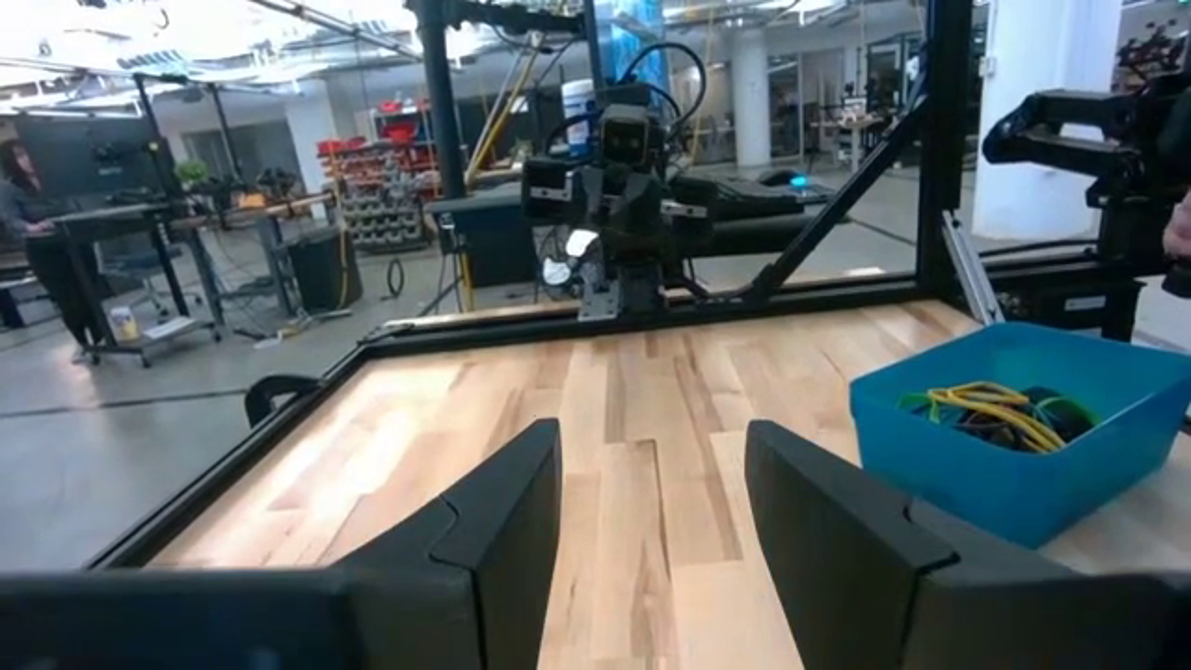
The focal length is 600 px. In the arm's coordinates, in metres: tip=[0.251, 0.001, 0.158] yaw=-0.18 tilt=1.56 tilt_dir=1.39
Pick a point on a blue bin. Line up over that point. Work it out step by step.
Blue bin: pixel (1024, 494)
Spot straight below the gripper: below the picture
Offset right in the picture ≈ 0.172 m
Offset up in the picture ≈ 0.138 m
Picture right, in the arm's axes = (cos(yaw), sin(yaw)) = (cos(-0.18), sin(-0.18)) = (0.984, -0.179)
Picture up, in the arm's axes = (-sin(yaw), cos(yaw)) = (0.179, 0.984)
Move = offset right × picture right + offset up × picture up = 0.172 × (0.984, -0.179) + 0.138 × (0.179, 0.984) = (0.194, 0.105) m
Goal = tip + move = (0.251, 0.001) + (0.194, 0.105) = (0.445, 0.106) m
Distance to move = √(0.194² + 0.105²) = 0.221 m
Already lined up (within 0.02 m)? 0.221 ≥ 0.02, so no
